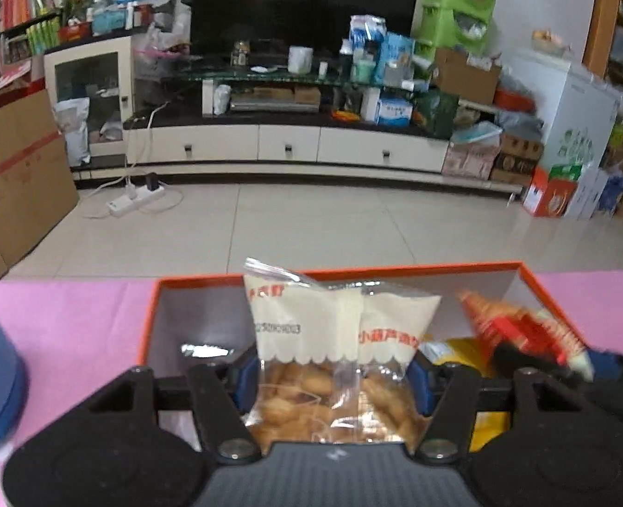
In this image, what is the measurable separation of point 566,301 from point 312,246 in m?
0.819

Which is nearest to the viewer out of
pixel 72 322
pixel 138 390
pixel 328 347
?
pixel 138 390

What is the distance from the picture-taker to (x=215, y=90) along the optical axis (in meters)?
1.214

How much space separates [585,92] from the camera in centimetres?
119.4

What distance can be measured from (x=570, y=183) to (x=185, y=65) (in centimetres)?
193.1

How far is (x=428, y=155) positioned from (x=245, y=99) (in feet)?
2.645

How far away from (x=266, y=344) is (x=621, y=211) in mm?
2717

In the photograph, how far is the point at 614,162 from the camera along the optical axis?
155.2 cm

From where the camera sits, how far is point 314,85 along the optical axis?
1.340 metres

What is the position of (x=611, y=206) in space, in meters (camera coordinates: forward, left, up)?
(1.623, -1.960, 0.336)

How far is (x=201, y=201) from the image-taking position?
4.224ft

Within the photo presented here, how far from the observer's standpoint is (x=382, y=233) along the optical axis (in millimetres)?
1211

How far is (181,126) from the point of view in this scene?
3.999 feet

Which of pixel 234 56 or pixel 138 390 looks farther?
pixel 234 56

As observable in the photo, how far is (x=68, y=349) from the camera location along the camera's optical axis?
26.4 cm

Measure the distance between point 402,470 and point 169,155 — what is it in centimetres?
143.4

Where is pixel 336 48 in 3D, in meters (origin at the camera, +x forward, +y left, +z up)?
(1.361, -0.098, 0.925)

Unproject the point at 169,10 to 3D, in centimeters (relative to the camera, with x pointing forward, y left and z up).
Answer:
(131.2, 74.2, 121.5)

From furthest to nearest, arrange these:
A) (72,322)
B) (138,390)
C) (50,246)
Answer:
(50,246)
(72,322)
(138,390)

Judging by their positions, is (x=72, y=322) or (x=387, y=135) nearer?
(x=72, y=322)

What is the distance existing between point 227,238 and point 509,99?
1423 mm

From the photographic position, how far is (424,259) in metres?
1.111

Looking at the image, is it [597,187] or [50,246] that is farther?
[597,187]
